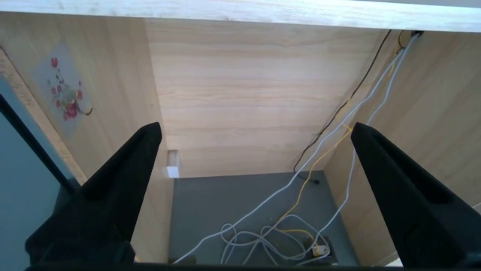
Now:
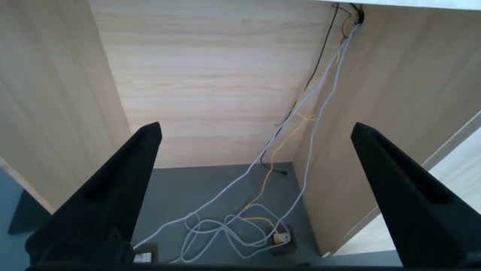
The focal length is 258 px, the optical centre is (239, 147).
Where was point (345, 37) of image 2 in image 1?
[402, 47]
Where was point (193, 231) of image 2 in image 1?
[230, 244]
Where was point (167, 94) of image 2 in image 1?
[209, 105]
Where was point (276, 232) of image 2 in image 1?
[315, 245]
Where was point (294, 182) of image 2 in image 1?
[327, 192]
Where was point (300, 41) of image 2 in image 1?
[352, 50]
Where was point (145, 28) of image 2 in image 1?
[196, 39]
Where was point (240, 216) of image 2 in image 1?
[276, 228]
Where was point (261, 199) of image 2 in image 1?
[296, 209]
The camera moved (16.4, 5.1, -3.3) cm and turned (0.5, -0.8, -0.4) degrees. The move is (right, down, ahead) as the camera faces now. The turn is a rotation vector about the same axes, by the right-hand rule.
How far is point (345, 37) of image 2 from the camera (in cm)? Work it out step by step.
Same point in image 1: (402, 47)
Lens distortion: small
Corrected for the turn = (402, 47) rotated by (-0.5, 0.8, 0.4) degrees = (407, 50)
Shift in x = 407 - 345 = 62 px
Pixels from centre = 407 - 239 = 168 px
Depth = (focal length * move right - pixels from centre * move ahead) / shift = (258 * 16.4 - 168 * (-3.3)) / 62 = (4231.2 - (-554.4)) / 62 = 4785.6 / 62 = 77.2 cm
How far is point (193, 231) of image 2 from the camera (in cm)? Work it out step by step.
Same point in image 1: (230, 244)
Lens distortion: small
Corrected for the turn = (230, 244) rotated by (-0.5, 0.8, 0.4) degrees = (233, 246)
Shift in x = 233 - 193 = 40 px
Pixels from centre = 233 - 239 = -6 px
Depth = (focal length * move right - pixels from centre * move ahead) / shift = (258 * 16.4 - (-6) * (-3.3)) / 40 = (4231.2 - 19.8) / 40 = 4211.4 / 40 = 105.3 cm
